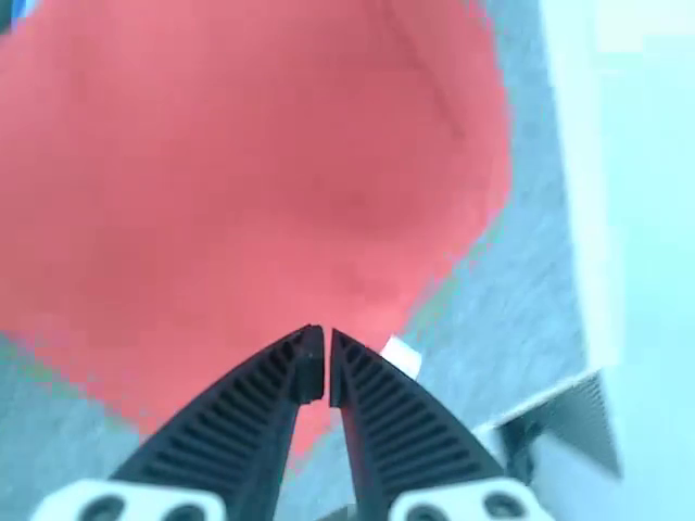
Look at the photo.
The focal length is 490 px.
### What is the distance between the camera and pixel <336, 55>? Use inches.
9.0 inches

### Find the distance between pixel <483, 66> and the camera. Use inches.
10.1 inches

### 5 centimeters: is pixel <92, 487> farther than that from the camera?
yes

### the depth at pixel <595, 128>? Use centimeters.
28.8 centimeters

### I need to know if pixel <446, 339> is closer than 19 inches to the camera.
yes

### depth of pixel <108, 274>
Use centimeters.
21.2 centimeters

